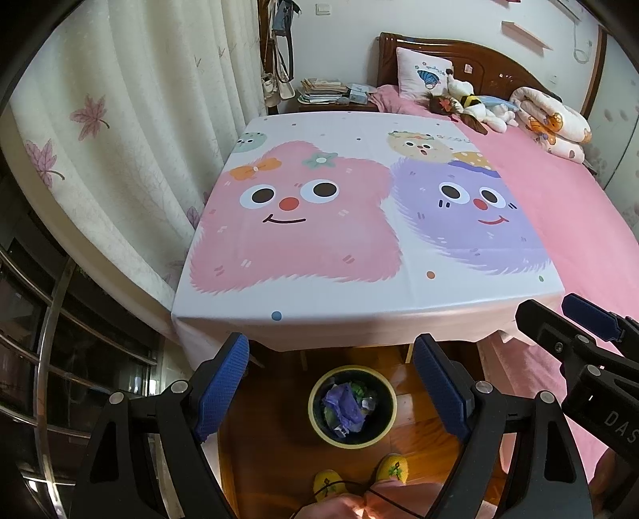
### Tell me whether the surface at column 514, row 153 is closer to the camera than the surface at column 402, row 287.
nope

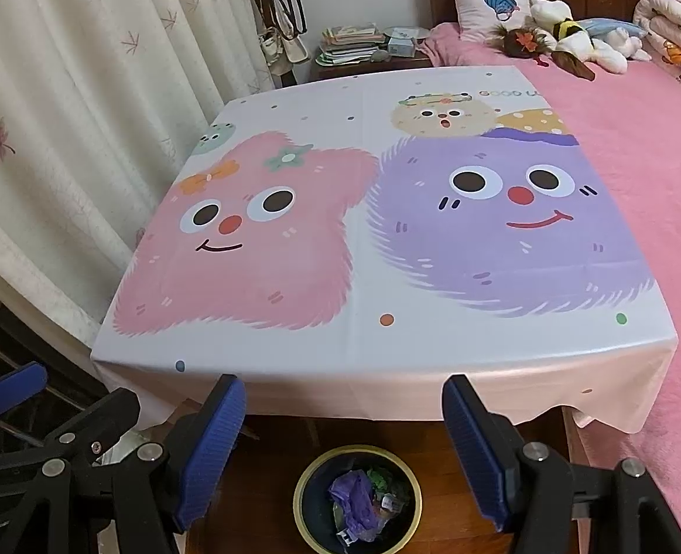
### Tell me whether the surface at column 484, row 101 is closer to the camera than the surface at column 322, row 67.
yep

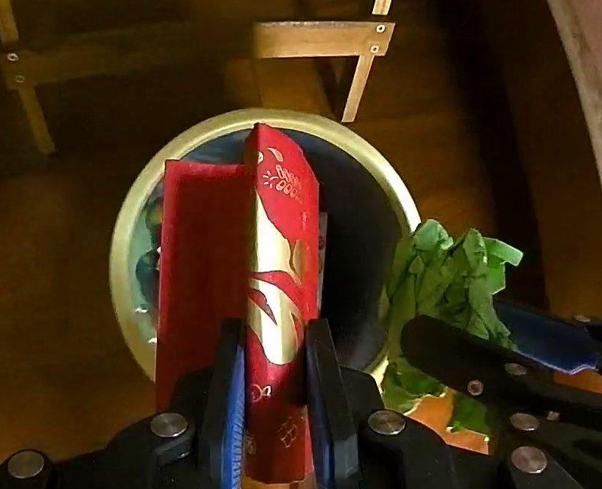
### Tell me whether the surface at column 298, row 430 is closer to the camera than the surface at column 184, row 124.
yep

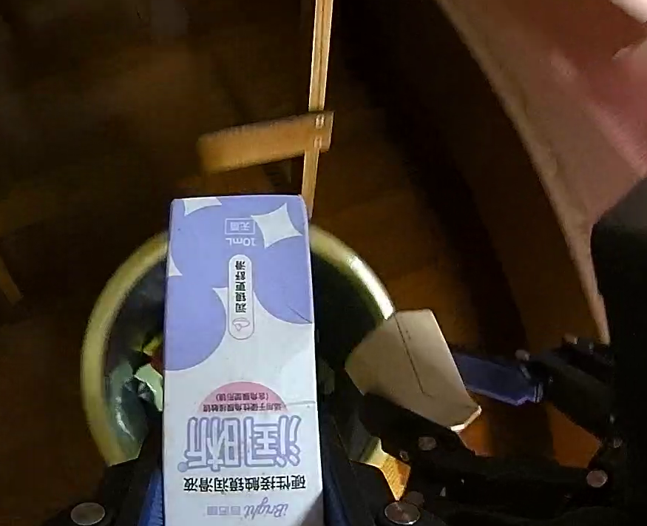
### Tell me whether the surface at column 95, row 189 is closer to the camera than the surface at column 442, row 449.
nope

